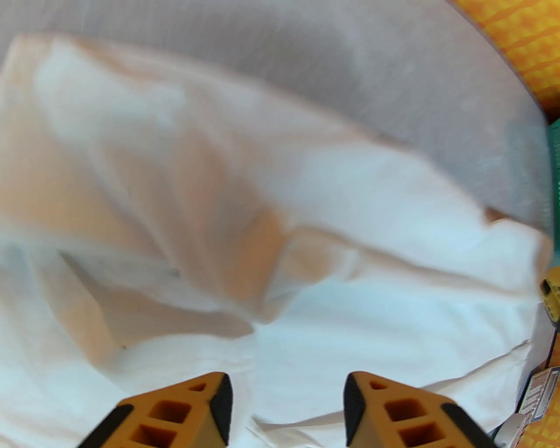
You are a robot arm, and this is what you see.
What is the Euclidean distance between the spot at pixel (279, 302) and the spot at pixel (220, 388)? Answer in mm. It's about 91mm.
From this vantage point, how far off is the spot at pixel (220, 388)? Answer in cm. The camera is 7.5cm from the spot at pixel (220, 388).
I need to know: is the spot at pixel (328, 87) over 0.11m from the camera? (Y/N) Y
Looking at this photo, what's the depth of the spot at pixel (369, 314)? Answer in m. Somewhere near 0.181m.
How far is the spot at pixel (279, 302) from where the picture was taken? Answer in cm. It's roughly 16.4cm from the lens.
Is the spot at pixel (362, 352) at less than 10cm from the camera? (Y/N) N
